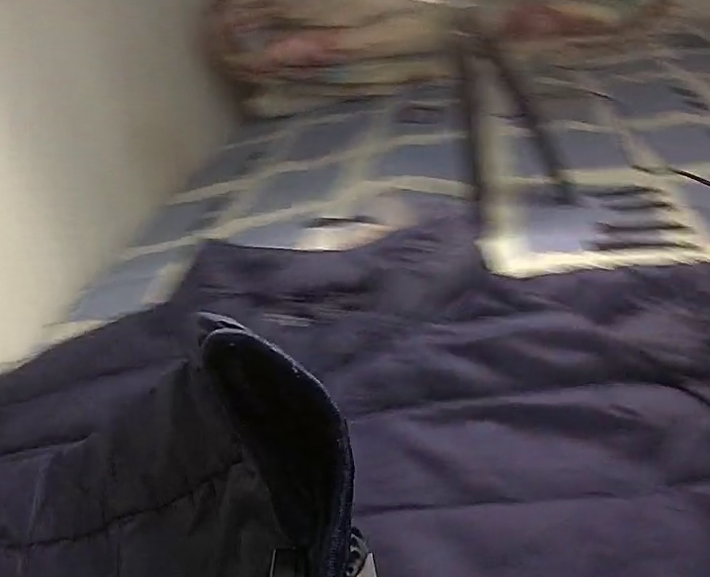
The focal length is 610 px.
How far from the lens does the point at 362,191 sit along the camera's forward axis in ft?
1.925

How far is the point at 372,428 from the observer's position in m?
0.256

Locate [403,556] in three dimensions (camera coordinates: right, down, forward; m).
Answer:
(0.017, 0.087, 0.188)

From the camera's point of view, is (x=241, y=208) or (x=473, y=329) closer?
(x=473, y=329)

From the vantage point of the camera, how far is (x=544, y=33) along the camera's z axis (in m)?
0.851

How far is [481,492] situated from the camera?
0.203 metres

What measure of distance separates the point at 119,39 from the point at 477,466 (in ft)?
2.581

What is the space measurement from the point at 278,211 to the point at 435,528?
0.446 metres

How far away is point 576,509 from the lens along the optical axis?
185 millimetres

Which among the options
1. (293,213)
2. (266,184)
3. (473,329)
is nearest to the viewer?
(473,329)

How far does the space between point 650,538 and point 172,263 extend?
0.488 meters

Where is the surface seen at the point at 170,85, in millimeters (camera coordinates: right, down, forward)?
(-272, -319, 877)

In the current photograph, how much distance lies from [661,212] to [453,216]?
183 millimetres

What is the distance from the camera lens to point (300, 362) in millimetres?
317

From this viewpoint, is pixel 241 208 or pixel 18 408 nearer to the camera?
pixel 18 408

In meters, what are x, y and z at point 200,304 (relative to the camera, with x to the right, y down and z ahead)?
(-0.097, 0.009, 0.380)

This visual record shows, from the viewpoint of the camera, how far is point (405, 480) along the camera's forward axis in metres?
0.220

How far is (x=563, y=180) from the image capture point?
1.639 feet

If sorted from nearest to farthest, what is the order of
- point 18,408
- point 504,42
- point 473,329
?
point 473,329
point 18,408
point 504,42

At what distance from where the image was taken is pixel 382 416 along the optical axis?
260mm

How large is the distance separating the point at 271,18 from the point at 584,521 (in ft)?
2.925

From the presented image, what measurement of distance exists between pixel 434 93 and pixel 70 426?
70.2 centimetres

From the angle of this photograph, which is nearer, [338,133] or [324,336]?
[324,336]
